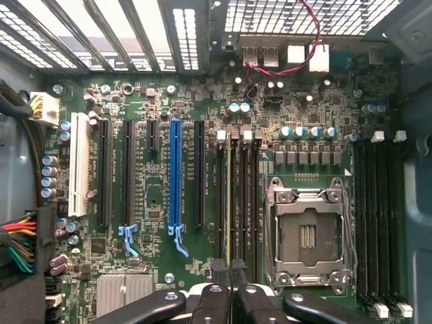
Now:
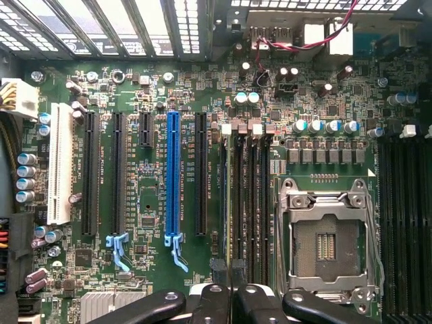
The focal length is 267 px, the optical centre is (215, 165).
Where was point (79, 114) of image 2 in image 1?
[95, 122]
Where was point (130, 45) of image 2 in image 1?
[138, 61]
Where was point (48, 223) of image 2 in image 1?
[69, 215]
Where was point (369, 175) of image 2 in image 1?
[346, 174]
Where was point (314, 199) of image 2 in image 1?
[298, 195]
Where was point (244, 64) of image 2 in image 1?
[237, 79]
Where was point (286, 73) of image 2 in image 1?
[273, 87]
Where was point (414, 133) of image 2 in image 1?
[382, 138]
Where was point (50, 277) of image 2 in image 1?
[69, 262]
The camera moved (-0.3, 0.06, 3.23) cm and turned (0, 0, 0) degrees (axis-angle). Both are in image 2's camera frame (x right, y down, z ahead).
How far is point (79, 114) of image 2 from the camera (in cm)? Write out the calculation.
In image 1: (95, 122)
Lens distortion: small
With the camera's turn undone = (95, 122) rotated by (0, 0, 0) degrees = (95, 122)
Disparity in x = 95 - 79 = 16 px
Pixels from centre = 95 - 215 = -120 px
Depth = (focal length * move right - pixels from centre * move ahead) / disparity = (267 * (-0.3) - (-120) * 3.23) / 16 = (-80.1 - (-387.6)) / 16 = 307.5 / 16 = 19.2 cm
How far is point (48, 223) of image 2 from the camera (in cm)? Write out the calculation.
In image 1: (69, 215)
Lens distortion: small
With the camera's turn undone = (69, 215) rotated by (0, 0, 0) degrees = (69, 215)
Disparity in x = 69 - 48 = 21 px
Pixels from centre = 69 - 215 = -146 px
Depth = (focal length * move right - pixels from centre * move ahead) / disparity = (267 * (-0.3) - (-146) * 3.23) / 21 = (-80.1 - (-471.58)) / 21 = 391.48 / 21 = 18.6 cm
